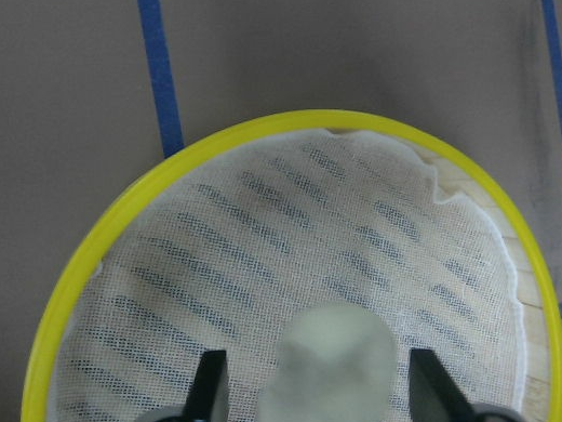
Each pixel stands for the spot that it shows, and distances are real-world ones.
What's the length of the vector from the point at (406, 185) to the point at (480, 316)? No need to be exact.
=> 8 centimeters
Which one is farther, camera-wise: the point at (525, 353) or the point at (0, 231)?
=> the point at (525, 353)
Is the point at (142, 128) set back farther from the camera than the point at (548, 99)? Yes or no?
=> no
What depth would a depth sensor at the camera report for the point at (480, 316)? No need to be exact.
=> 25 centimeters
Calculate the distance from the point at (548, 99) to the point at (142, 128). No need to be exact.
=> 24 centimeters
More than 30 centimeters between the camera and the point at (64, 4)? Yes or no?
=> no
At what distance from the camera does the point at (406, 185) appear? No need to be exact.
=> 24 centimeters
